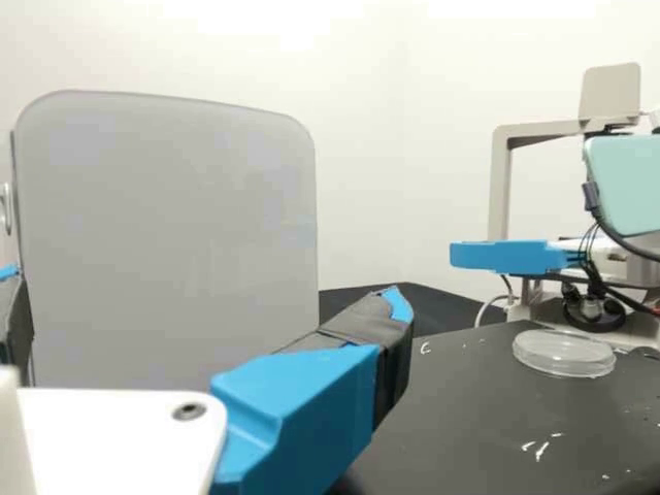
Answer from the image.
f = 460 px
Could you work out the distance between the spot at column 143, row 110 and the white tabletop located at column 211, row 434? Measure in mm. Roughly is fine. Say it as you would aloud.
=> No white tabletop visible.
Which would the camera see as farther away: the spot at column 147, row 76 or the spot at column 147, row 362?
=> The spot at column 147, row 76.
Where in the image can you see the petri dish?
=> column 564, row 352
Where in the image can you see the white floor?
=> No white floor in this image.
So which is further, the spot at column 450, row 105 or the spot at column 526, row 95?
=> The spot at column 450, row 105.
